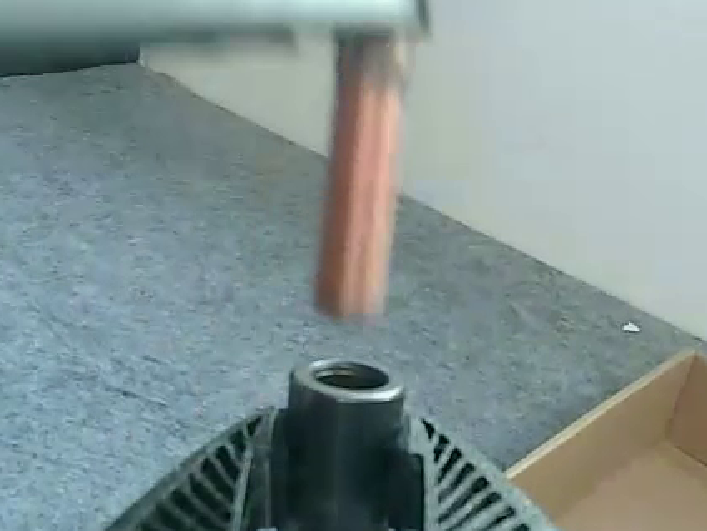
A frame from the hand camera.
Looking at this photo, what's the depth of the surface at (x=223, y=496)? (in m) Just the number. 0.10
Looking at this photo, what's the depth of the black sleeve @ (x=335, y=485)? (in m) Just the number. 0.11
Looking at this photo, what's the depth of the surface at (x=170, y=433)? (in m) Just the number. 0.32
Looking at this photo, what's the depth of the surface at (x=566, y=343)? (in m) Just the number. 0.44
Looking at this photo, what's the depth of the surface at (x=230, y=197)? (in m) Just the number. 0.54
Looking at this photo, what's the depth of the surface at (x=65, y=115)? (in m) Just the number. 0.62
